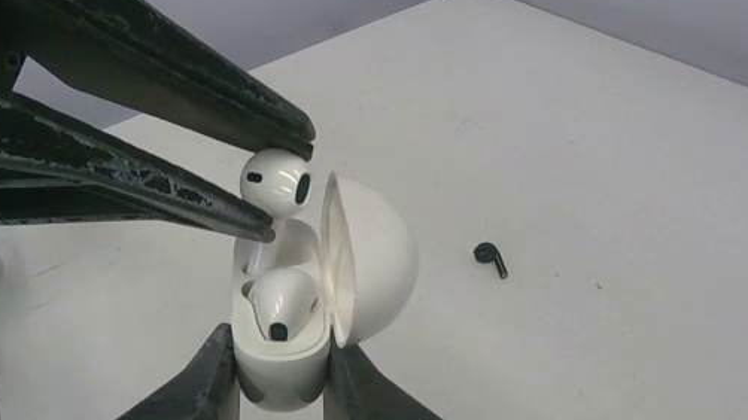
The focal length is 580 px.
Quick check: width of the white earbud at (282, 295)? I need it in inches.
0.5 inches

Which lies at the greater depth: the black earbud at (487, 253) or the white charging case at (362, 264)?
the black earbud

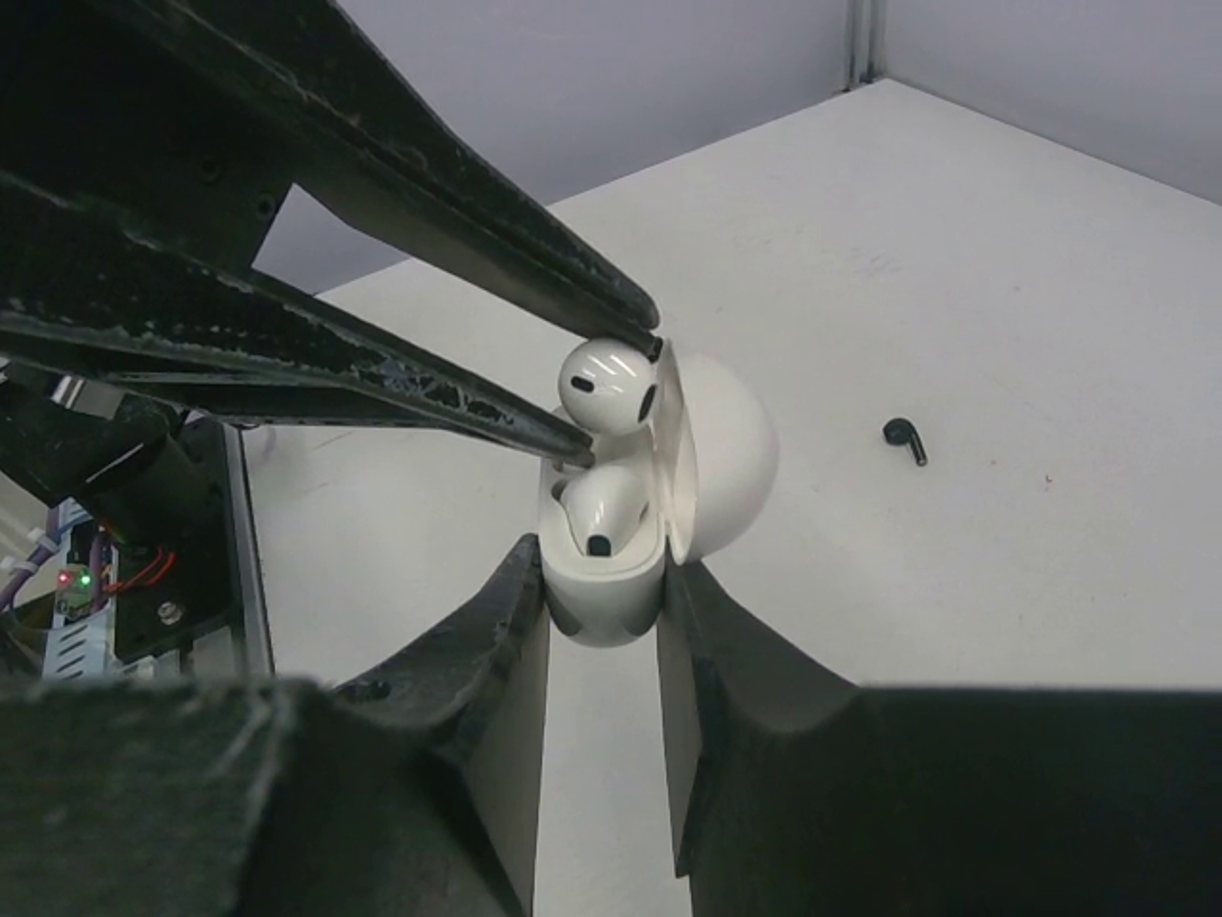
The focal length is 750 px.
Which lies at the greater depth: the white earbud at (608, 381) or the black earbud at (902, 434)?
the black earbud

